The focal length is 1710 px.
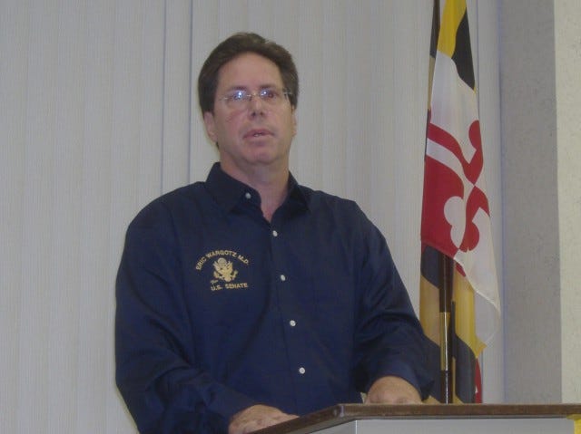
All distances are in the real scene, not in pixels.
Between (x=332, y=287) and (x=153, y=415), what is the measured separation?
0.81m

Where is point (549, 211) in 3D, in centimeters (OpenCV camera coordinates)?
(89, -2, 585)

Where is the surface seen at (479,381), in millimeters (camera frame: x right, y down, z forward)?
(608, 531, 5482)

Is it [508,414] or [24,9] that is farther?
[24,9]

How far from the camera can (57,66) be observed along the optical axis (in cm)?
541

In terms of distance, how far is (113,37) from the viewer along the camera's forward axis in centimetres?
555

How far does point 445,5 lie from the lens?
18.9 ft

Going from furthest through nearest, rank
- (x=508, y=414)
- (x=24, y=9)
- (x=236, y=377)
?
(x=24, y=9) > (x=236, y=377) > (x=508, y=414)

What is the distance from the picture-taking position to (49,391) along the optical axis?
5.11 metres

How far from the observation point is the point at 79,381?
5.17 meters

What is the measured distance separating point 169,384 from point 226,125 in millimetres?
1075

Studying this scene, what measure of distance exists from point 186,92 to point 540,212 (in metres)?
1.31

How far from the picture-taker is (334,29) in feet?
20.0

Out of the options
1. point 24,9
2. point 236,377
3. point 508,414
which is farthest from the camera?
point 24,9

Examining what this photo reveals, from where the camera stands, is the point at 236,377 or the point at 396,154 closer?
the point at 236,377

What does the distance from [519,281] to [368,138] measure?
0.74 metres

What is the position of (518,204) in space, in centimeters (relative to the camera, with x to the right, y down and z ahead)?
(82, -5, 612)

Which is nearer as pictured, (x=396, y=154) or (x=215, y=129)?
(x=215, y=129)

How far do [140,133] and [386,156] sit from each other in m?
1.02

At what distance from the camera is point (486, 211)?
5.53m

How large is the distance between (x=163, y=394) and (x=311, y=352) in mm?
583

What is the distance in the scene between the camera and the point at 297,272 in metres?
4.27

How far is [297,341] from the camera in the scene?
160 inches
